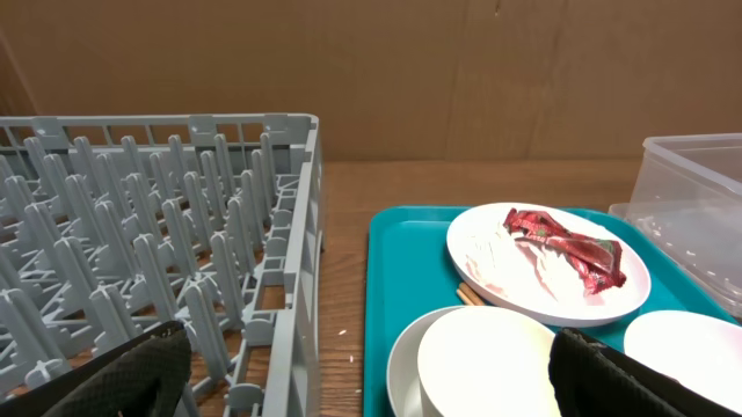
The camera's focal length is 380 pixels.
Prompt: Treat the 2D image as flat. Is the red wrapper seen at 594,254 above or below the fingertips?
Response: above

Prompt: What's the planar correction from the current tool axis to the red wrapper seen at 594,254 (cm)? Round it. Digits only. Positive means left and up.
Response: [-20, -11]

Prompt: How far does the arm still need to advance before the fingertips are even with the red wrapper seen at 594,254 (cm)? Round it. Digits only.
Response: 22

